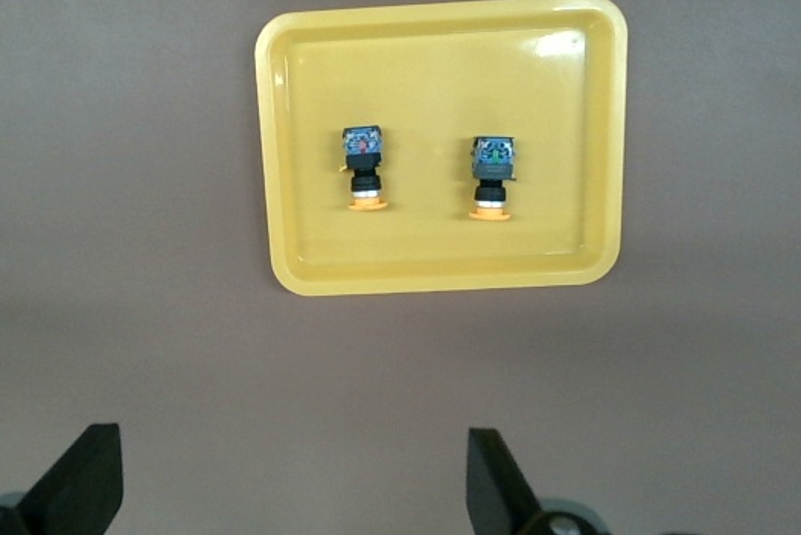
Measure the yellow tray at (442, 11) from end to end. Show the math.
Actual size ≈ 33.8 cm
Edges: (261, 154), (624, 138)
Size in the image = √((624 - 261)² + (154 - 138)²) = 363 px
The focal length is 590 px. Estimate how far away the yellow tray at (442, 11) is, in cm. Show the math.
Depth = focal length · actual size / size in the image = 590 · 33.8 / 363 = 54.9 cm
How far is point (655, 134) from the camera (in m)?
0.56
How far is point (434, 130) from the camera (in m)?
0.57
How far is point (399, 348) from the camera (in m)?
0.61
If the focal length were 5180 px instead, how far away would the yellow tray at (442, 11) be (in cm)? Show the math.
Depth = focal length · actual size / size in the image = 5180 · 33.8 / 363 = 482.3 cm
